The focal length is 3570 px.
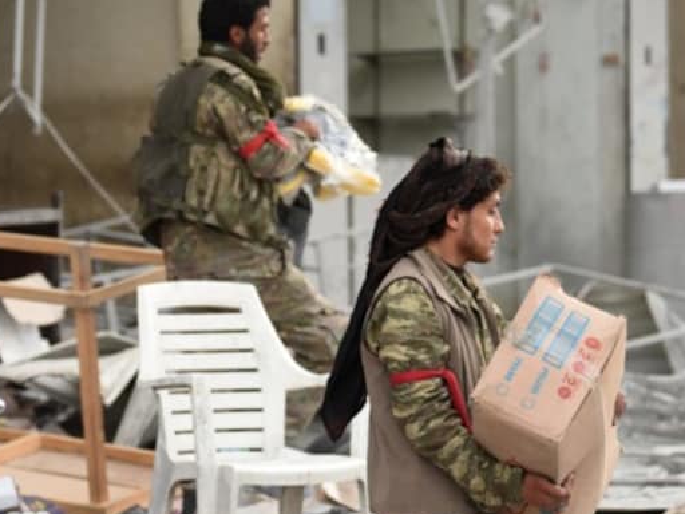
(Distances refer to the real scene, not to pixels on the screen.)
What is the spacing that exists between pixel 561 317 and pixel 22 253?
42.0ft

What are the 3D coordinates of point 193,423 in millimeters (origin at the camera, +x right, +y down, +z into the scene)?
(-456, 510, 10930)

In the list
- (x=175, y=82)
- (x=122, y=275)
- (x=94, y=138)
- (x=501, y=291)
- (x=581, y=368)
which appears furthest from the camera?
(x=501, y=291)

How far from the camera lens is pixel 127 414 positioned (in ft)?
51.5

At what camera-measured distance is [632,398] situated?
19.0 m

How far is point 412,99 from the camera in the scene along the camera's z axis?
32937 millimetres

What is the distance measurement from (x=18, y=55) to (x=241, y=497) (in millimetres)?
7988

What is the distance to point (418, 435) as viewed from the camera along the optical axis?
7.59 meters

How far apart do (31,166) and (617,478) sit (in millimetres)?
8576

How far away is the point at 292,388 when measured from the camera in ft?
39.7

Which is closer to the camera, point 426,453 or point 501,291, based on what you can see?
point 426,453

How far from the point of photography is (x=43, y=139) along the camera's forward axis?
77.2ft

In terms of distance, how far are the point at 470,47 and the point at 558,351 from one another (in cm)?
2503

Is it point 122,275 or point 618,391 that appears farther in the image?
point 122,275

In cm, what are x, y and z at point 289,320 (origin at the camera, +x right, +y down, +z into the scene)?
(-19, 23, 1304)

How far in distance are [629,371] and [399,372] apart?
16.8m

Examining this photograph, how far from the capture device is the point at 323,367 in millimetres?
13024

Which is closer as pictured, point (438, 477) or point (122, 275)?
point (438, 477)

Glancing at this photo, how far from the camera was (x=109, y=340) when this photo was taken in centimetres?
1764

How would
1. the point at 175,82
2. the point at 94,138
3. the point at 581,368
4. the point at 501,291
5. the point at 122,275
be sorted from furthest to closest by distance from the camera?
1. the point at 501,291
2. the point at 94,138
3. the point at 122,275
4. the point at 175,82
5. the point at 581,368

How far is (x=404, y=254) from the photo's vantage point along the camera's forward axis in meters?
7.99

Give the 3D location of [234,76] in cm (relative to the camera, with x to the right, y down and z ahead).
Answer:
(-38, -64, 1265)

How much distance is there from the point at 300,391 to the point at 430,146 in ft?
17.2
